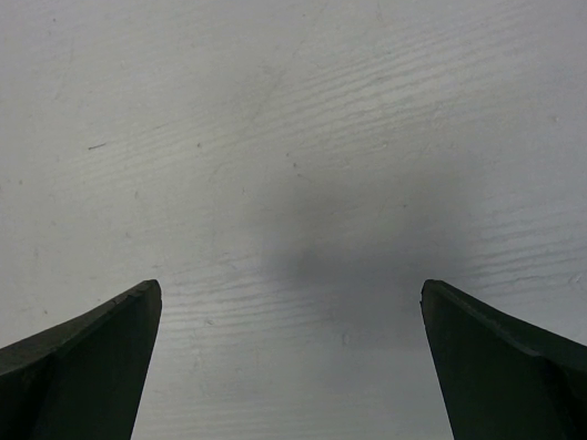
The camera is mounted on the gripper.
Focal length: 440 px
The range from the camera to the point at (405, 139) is 17 cm.
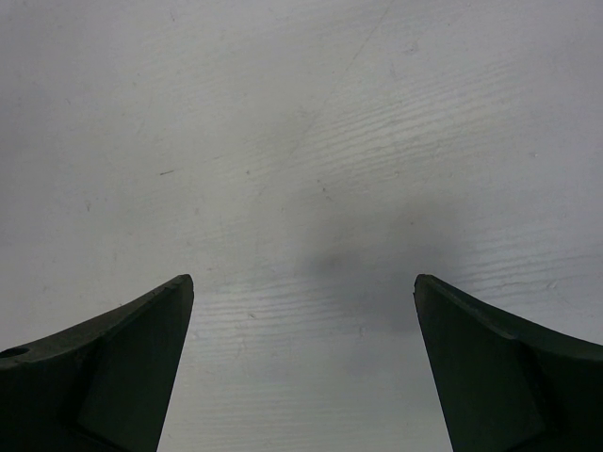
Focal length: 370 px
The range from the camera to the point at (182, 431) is 24 cm.
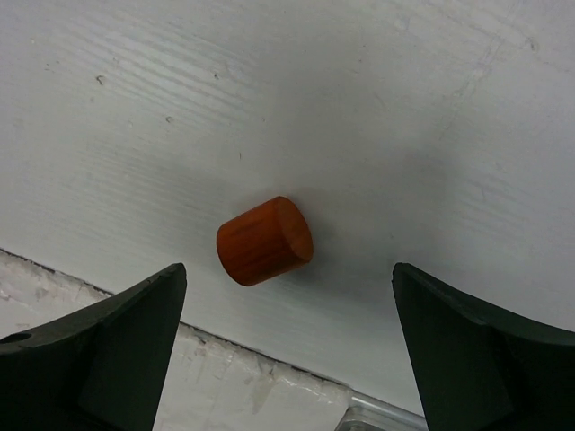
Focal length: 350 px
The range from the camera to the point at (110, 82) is 13 cm.
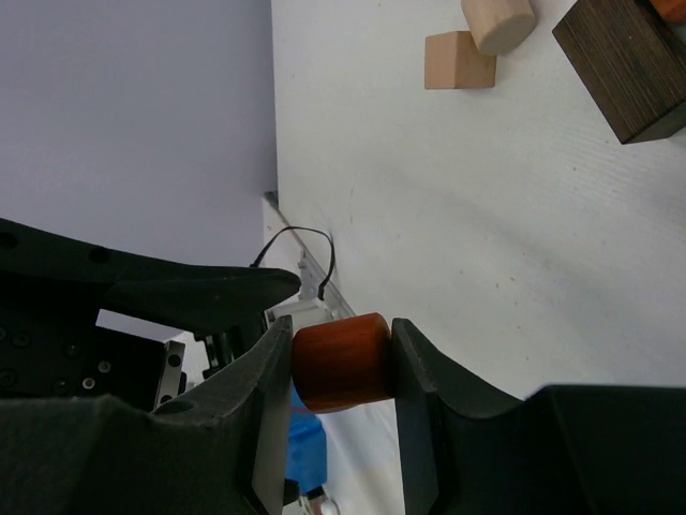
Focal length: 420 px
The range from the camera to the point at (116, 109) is 56 cm.
